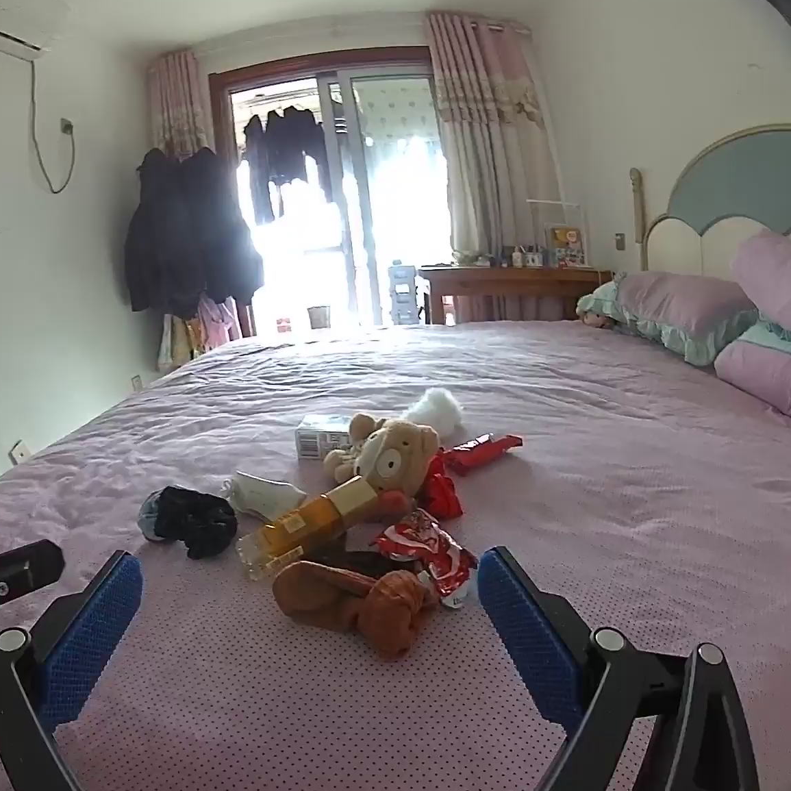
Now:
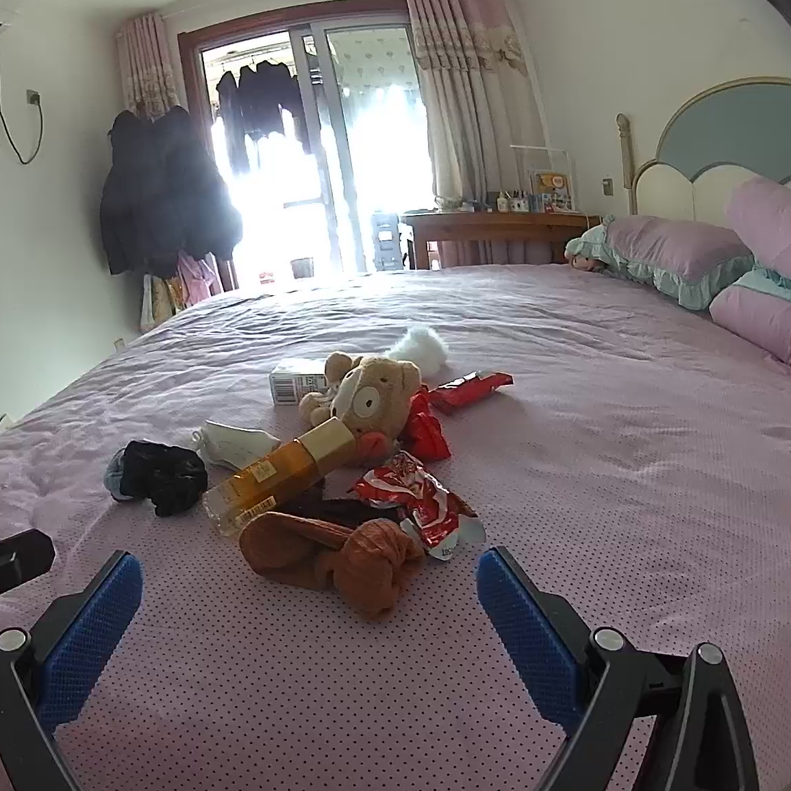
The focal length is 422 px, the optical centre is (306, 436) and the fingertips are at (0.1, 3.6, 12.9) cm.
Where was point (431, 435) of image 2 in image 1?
[446, 495]
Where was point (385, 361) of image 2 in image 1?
[407, 426]
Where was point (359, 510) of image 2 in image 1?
[379, 561]
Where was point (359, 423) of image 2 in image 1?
[381, 482]
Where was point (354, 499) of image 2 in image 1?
[375, 552]
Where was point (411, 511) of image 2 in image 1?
[428, 564]
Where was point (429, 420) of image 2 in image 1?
[444, 480]
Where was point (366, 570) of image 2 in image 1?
[388, 614]
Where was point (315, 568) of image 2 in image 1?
[341, 612]
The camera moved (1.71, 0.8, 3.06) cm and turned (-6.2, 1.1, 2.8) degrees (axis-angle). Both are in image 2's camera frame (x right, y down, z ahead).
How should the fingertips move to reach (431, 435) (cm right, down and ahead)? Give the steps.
Same point in image 1: (446, 495)
Lens distortion: small
Without the rotation = (446, 495) rotated by (6.2, -1.1, -2.8) degrees = (438, 442)
Parallax in x = 438 - 431 = 7 px, too small to triangulate
Depth ≈ 33.7 cm
Right of the camera ≈ 10.3 cm
Down from the camera ≈ 0.0 cm
From the fingertips = (right, down, depth) - fingertips = (10.3, 0.0, 33.7) - (0.1, 3.6, 12.9) = (10.2, -3.6, 20.8) cm
Between the fingers? no
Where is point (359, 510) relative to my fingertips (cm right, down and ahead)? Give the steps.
Same point in image 1: (379, 561)
Lens distortion: too large to triangulate
Depth ≈ 29.1 cm
Right of the camera = (x - centre x) × depth / focal length = (359 - 306) × 29.1 / 422 = 3.7 cm
Down from the camera = (y - centre y) × depth / focal length = (510 - 436) × 29.1 / 422 = 5.1 cm
From the fingertips = (right, down, depth) - fingertips = (3.7, 5.1, 29.1) - (0.1, 3.6, 12.9) = (3.6, 1.5, 16.2) cm
Between the fingers? no
